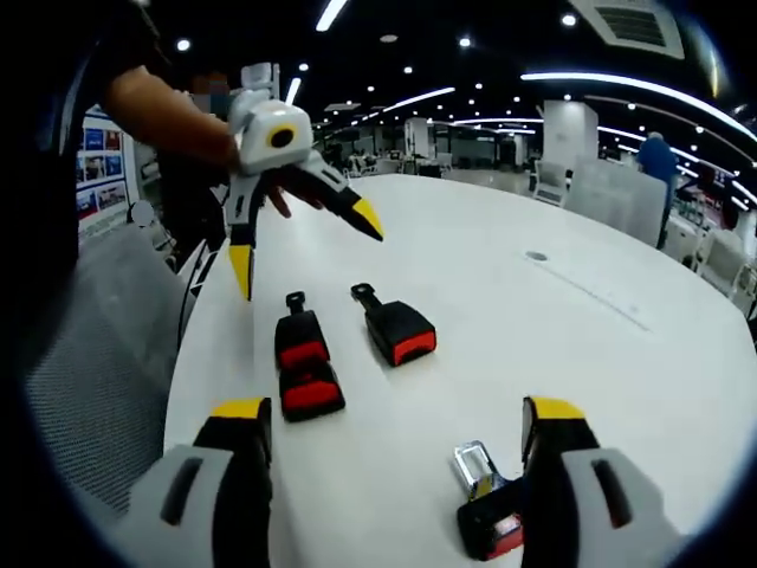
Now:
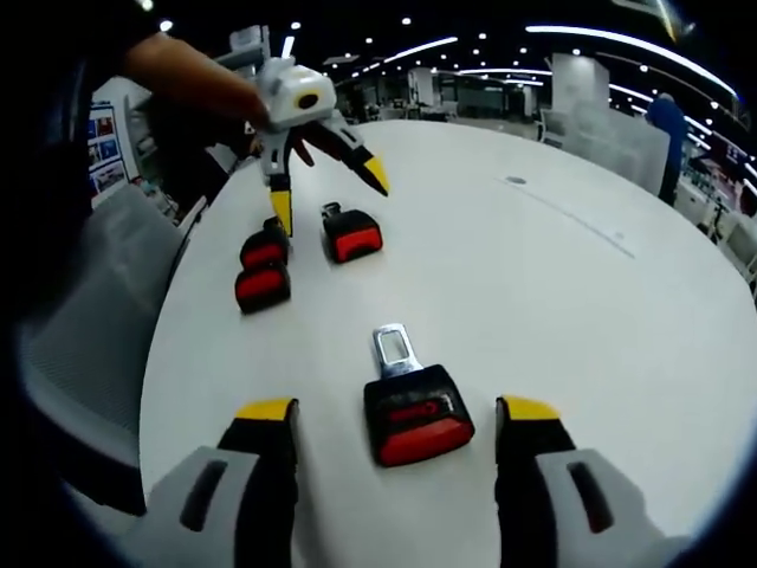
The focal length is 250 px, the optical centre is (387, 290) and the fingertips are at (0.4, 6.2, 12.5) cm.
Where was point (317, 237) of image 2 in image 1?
[355, 326]
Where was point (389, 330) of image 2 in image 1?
[469, 448]
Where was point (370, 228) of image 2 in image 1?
[428, 333]
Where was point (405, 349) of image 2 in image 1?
[486, 465]
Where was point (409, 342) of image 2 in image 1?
[485, 455]
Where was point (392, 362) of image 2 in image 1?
[474, 480]
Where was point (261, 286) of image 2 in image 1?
[313, 398]
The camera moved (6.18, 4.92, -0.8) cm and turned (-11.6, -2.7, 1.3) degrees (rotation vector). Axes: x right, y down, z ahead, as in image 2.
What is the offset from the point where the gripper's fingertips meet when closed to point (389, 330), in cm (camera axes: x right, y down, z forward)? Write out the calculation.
In image 1: (469, 448)
Lens distortion: too large to triangulate
Depth by eye ≈ 17.0 cm
Right of the camera = (x - centre x) × depth / focal length = (389 - 387) × 17.0 / 250 = 0.1 cm
Down from the camera = (y - centre y) × depth / focal length = (330 - 290) × 17.0 / 250 = 2.7 cm
Offset = (right, down, depth) - fingertips = (0.1, 2.7, 17.0) - (0.4, 6.2, 12.5) = (-0.3, -3.5, 4.5) cm
If I closed now, would that point be between the fingertips? no
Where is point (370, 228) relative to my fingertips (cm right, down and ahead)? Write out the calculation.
In image 1: (428, 333)
Lens distortion: small
Without the rotation = (428, 333) rotated by (11.6, 2.7, -1.3) degrees = (440, 281)
Parallax in x = 440 - 370 = 70 px
Pixels from centre = 440 - 387 = 53 px
Depth = (focal length × move right - pixels from centre × move ahead) / parallax = (250 × 6.18 - 53 × (-0.8)) / 70 = (1545 - (-42.4)) / 70 = 1587.4 / 70 = 22.7 cm
Right of the camera = (x - centre x) × depth / focal length = (370 - 387) × 22.7 / 250 = -1.5 cm
Down from the camera = (y - centre y) × depth / focal length = (228 - 290) × 22.7 / 250 = -5.6 cm
Offset = (right, down, depth) - fingertips = (-1.5, -5.6, 22.7) - (0.4, 6.2, 12.5) = (-1.9, -11.8, 10.2) cm
If I closed now, would that point be between the fingertips? no
